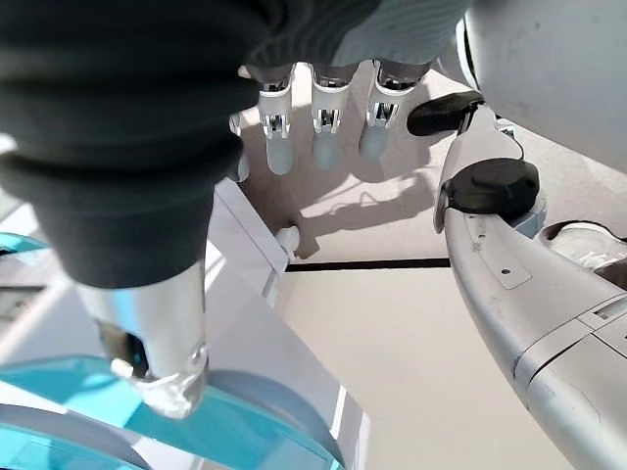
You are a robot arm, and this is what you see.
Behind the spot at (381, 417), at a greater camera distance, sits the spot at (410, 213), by 161 mm.
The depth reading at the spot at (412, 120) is 646 mm.
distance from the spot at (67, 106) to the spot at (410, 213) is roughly 881 mm
